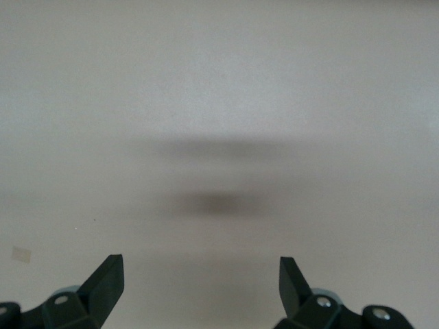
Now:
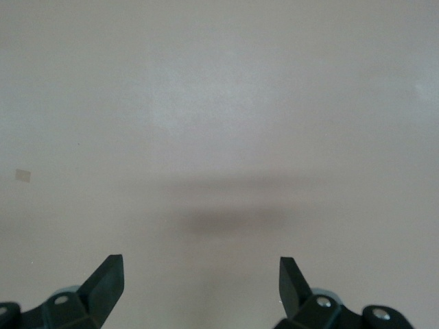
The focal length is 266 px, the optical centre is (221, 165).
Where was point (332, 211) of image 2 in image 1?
[416, 318]
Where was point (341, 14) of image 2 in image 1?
out of view
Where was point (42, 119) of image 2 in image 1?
[48, 186]
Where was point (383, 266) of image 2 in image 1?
out of view
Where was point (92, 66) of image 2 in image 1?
[117, 121]
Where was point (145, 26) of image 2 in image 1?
[191, 71]
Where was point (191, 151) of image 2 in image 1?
[242, 237]
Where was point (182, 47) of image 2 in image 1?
[240, 102]
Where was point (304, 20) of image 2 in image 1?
[409, 74]
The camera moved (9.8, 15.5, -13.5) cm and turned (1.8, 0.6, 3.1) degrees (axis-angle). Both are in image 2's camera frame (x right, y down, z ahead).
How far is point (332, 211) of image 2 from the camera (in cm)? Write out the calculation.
In image 1: (416, 318)
Lens distortion: small
With the camera's turn undone = (416, 318) rotated by (-1.8, -0.6, -3.1) degrees = (423, 317)
Parallax in y = 317 - 211 = 106 px
Pixels from centre = 317 - 165 = 152 px
Depth = (focal length * move down - pixels from centre * move ahead) / parallax = (266 * 15.5 - 152 * (-13.5)) / 106 = (4123 - (-2052)) / 106 = 6175 / 106 = 58.3 cm
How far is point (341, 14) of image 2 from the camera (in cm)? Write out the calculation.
In image 1: out of view, so can't triangulate
Estimated depth ~ 52.8 cm
